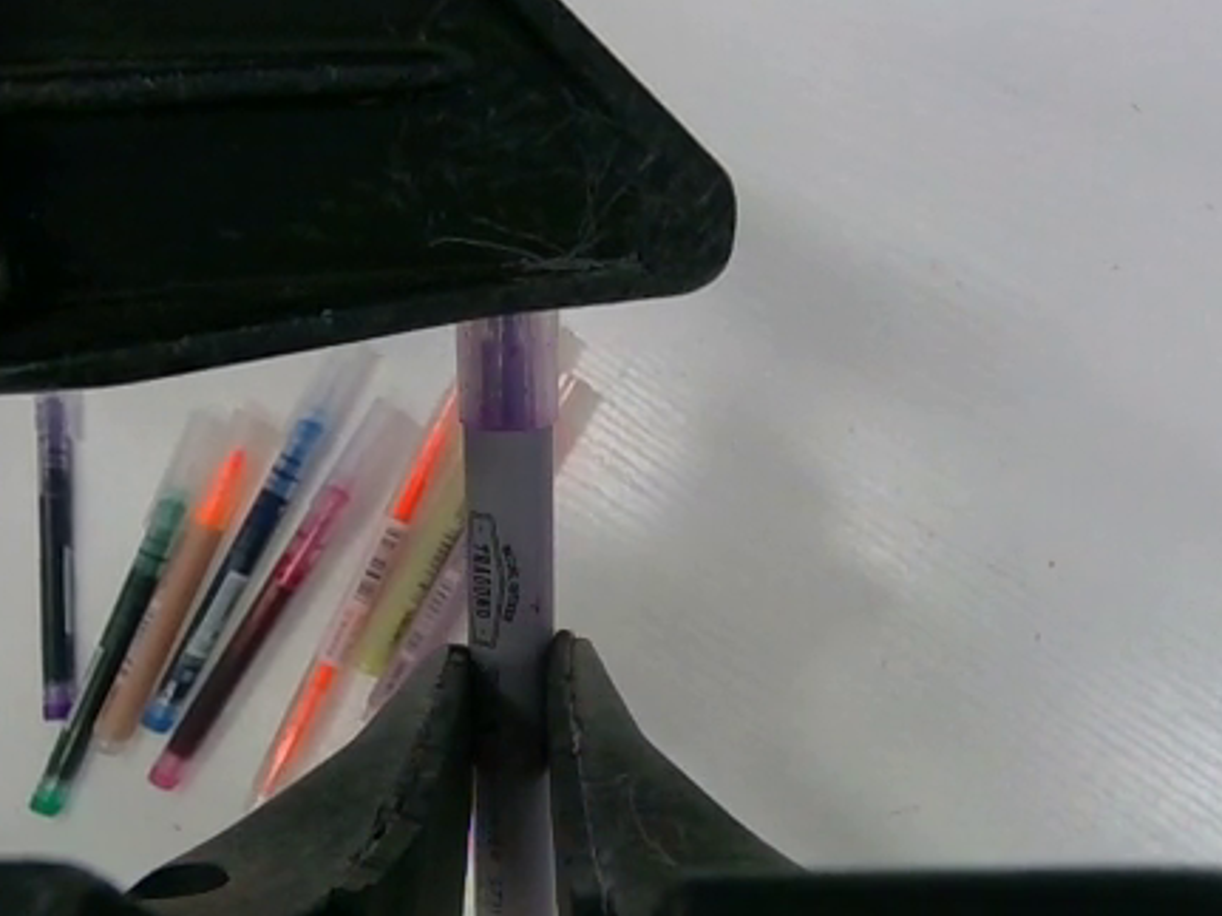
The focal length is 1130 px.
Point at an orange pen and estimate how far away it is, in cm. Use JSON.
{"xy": [253, 435], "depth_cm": 36.4}
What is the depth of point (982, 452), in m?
0.293
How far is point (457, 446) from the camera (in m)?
0.338
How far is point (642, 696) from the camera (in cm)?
31.1
